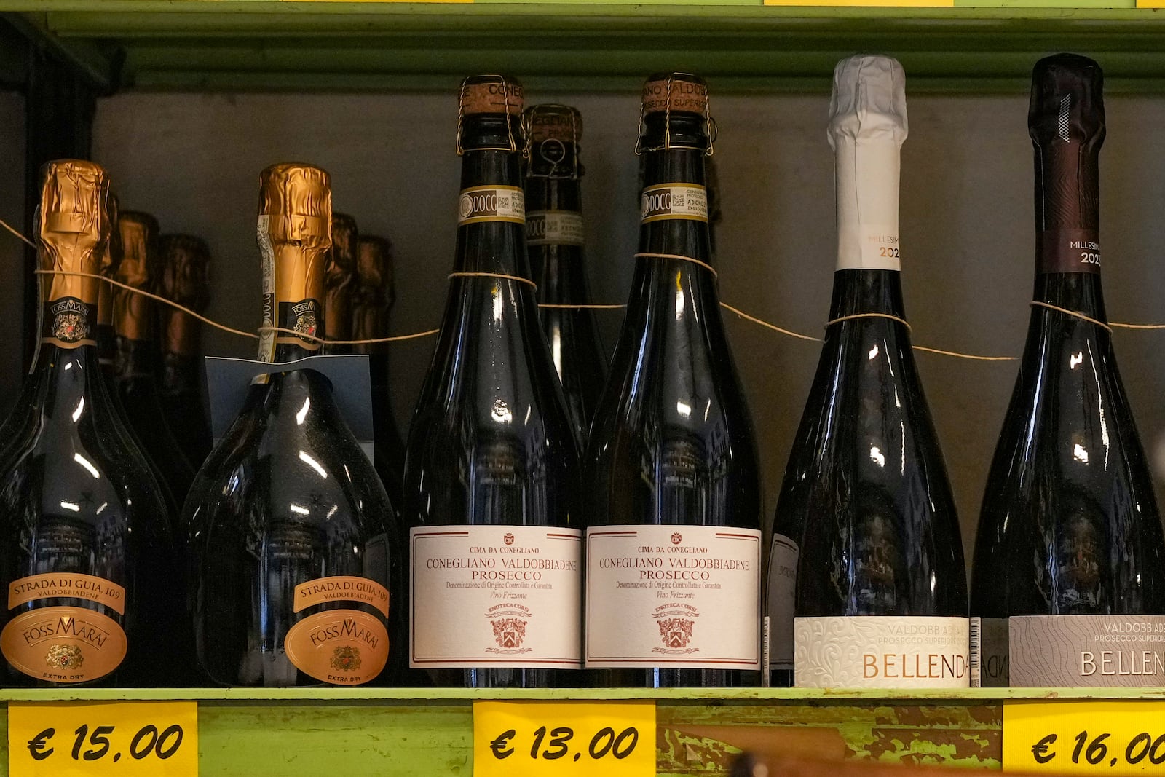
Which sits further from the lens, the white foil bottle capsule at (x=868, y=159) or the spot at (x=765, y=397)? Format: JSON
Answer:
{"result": "spot at (x=765, y=397)"}
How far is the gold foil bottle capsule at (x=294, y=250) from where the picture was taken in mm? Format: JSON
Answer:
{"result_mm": 1047}
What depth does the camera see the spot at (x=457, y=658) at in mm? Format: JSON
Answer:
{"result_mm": 990}
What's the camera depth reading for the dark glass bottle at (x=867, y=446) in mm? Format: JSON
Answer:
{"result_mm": 1123}
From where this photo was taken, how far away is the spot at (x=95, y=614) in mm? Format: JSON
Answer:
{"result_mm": 1001}
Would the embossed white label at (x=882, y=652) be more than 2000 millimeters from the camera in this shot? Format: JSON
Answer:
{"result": false}
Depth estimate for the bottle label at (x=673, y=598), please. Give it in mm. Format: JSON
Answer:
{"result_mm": 984}
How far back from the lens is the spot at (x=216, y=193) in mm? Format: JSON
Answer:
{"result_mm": 1286}
